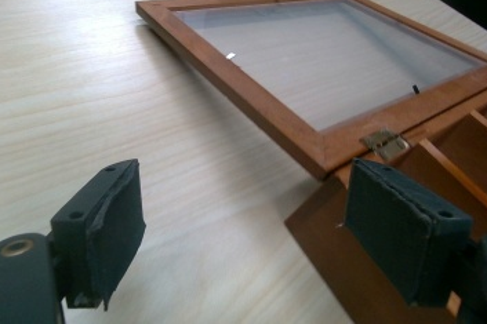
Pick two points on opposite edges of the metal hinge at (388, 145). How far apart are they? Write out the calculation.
Physical size ~ 1.6 cm
Endpoints: (375, 132), (398, 155)
Apparent size = sqrt((398 - 375)**2 + (155 - 132)**2) = 33 px
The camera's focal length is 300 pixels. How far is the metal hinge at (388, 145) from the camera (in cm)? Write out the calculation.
Depth = focal length * physical size / apparent size = 300 * 1.6 / 33 = 14.5 cm
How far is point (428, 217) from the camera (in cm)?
6.5
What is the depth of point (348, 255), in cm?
13.4
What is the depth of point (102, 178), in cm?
7.9
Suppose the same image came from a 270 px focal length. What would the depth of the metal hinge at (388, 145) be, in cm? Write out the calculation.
Depth = focal length * physical size / apparent size = 270 * 1.6 / 33 = 13.1 cm
